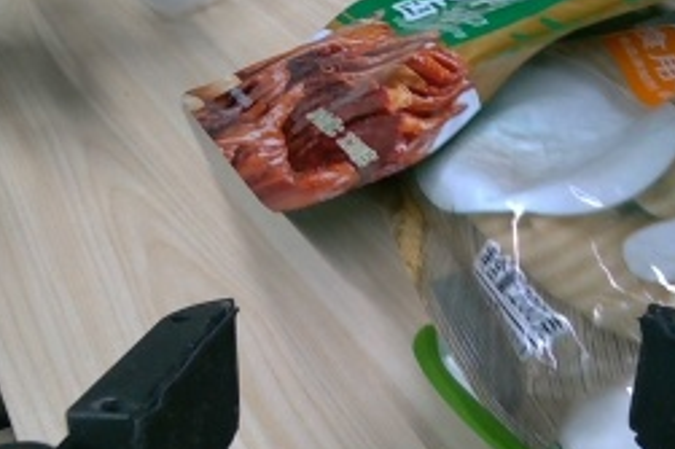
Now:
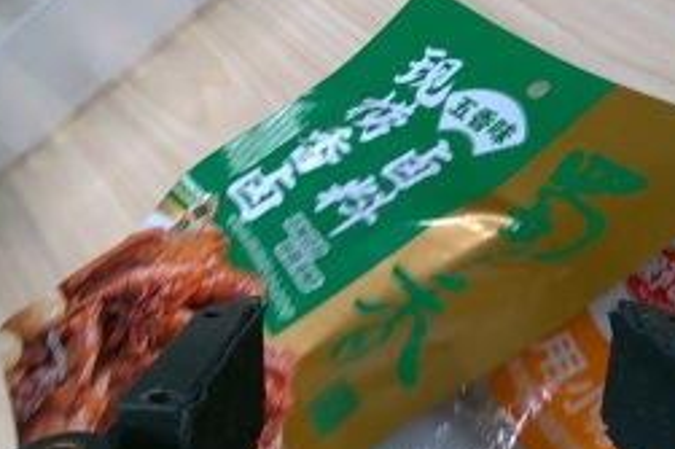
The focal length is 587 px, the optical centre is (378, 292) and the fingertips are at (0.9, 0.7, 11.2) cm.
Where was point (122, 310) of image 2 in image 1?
[308, 59]
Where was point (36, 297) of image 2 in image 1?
[213, 80]
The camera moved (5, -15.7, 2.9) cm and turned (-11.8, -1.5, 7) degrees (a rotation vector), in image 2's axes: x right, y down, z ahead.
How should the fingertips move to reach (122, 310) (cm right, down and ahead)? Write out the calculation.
In image 1: (308, 59)
Lens distortion: small
Corrected for the turn = (308, 59) rotated by (11.8, 1.5, -7) degrees = (278, -83)
Parallax in y = -83 - 310 = -393 px
Pixels from centre = -83 - 292 = -375 px
Depth = (focal length * move down - pixels from centre * move ahead) / parallax = (587 * (-15.7) - (-375) * 2.9) / (-393) = (-9215.9 - (-1087.5)) / (-393) = -8128.4 / (-393) = 20.7 cm
Right of the camera = (x - centre x) * depth / focal length = (122 - 378) * 20.7 / 587 = -9.0 cm
Down from the camera = (y - centre y) * depth / focal length = (310 - 292) * 20.7 / 587 = 0.6 cm
Offset = (right, down, depth) - fingertips = (-9.0, 0.6, 20.7) - (0.9, 0.7, 11.2) = (-9.9, -0.1, 9.5) cm
If I closed now, would that point be between the fingertips? no
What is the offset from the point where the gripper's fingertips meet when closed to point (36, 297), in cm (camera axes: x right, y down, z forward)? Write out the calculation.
In image 1: (213, 80)
Lens distortion: small
Corrected for the turn = (213, 80) rotated by (11.8, 1.5, -7) degrees = (179, -43)
Parallax in y = -43 - 297 = -340 px
Pixels from centre = -43 - 292 = -335 px
Depth = (focal length * move down - pixels from centre * move ahead) / parallax = (587 * (-15.7) - (-335) * 2.9) / (-340) = (-9215.9 - (-971.5)) / (-340) = -8244.4 / (-340) = 24.2 cm
Right of the camera = (x - centre x) * depth / focal length = (36 - 378) * 24.2 / 587 = -14.1 cm
Down from the camera = (y - centre y) * depth / focal length = (297 - 292) * 24.2 / 587 = 0.2 cm
Offset = (right, down, depth) - fingertips = (-14.1, 0.2, 24.2) - (0.9, 0.7, 11.2) = (-15.0, -0.5, 13.0) cm
If I closed now, would that point be between the fingertips? no
